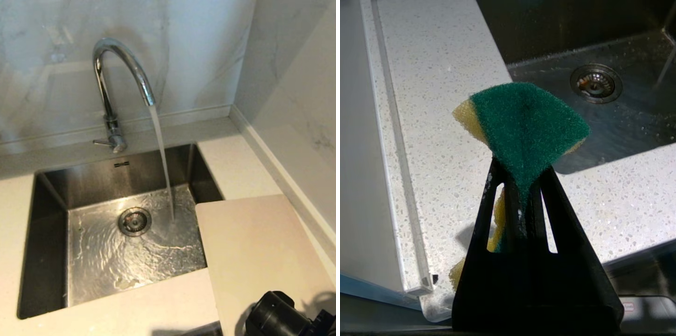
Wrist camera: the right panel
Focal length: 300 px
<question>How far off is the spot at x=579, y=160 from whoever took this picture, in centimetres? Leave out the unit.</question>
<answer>58.1</answer>
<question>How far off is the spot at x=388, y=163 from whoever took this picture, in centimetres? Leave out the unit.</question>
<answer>30.3</answer>
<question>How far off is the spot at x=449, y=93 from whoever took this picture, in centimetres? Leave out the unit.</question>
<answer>35.3</answer>
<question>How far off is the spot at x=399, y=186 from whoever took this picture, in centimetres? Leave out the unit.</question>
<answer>29.5</answer>
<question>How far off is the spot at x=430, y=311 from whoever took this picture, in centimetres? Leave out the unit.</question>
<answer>25.6</answer>
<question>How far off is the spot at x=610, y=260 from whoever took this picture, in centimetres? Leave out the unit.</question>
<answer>28.6</answer>
